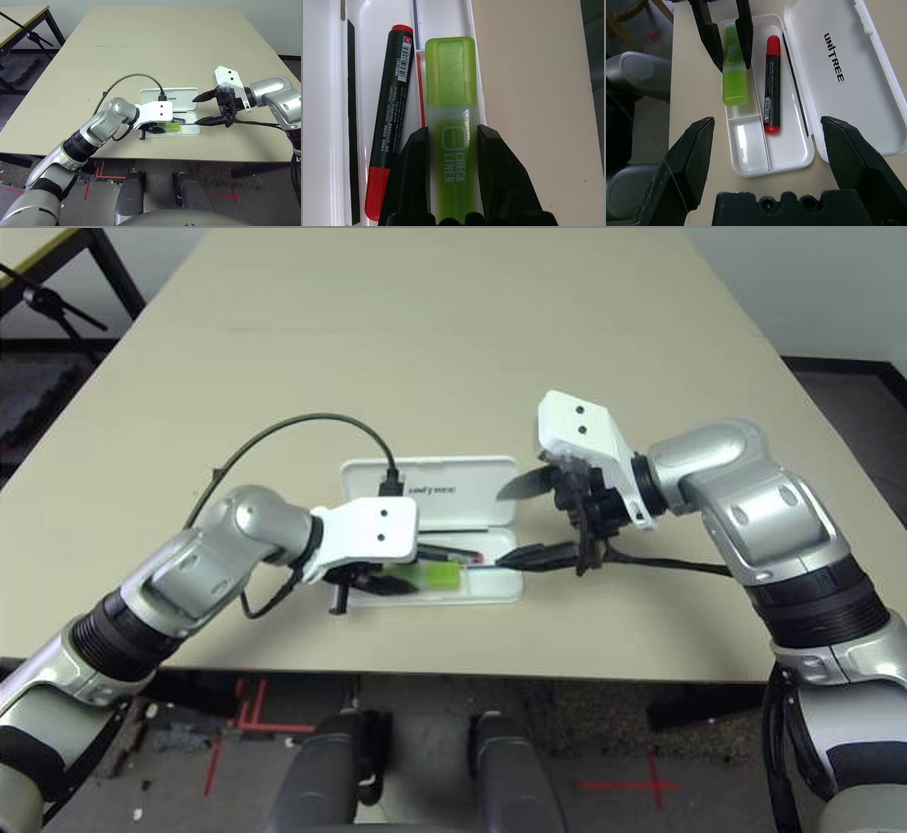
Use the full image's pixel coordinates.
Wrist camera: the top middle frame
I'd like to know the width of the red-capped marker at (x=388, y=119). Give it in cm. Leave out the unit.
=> 1.7
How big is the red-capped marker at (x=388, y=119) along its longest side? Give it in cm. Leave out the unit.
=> 12.6
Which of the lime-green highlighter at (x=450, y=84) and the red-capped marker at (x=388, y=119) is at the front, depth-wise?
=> lime-green highlighter
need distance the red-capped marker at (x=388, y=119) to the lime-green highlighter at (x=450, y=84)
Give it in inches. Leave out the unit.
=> 2.0
